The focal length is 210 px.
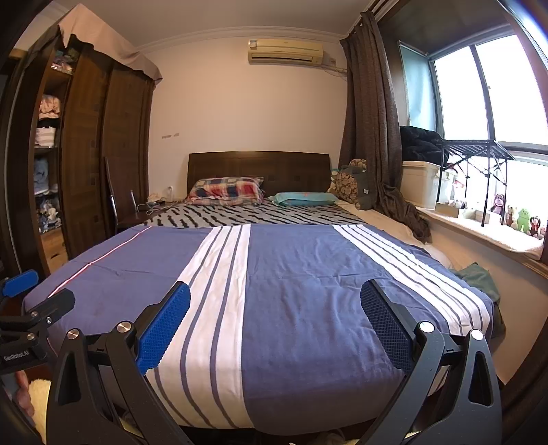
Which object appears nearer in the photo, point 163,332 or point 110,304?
point 163,332

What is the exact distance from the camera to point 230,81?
190.2 centimetres

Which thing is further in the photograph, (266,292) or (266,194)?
(266,194)

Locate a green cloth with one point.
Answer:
[478, 277]

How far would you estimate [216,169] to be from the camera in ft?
6.77

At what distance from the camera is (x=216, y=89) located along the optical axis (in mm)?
1918

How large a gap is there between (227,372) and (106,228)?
1.82 metres

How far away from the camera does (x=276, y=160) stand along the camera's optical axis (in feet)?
6.85

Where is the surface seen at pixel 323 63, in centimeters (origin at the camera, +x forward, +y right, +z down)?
(184.7, 57.1, -186.3)

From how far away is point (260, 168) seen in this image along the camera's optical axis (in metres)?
2.09

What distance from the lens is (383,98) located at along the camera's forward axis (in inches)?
49.08

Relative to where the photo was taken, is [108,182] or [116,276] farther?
[108,182]

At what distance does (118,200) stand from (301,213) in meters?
1.59

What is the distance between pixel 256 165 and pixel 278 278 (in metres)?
1.70

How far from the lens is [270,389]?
0.863 ft

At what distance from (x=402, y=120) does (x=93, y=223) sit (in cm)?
282.8

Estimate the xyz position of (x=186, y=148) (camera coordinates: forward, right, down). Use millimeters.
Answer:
(2065, -955, -839)

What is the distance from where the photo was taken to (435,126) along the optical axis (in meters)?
1.46
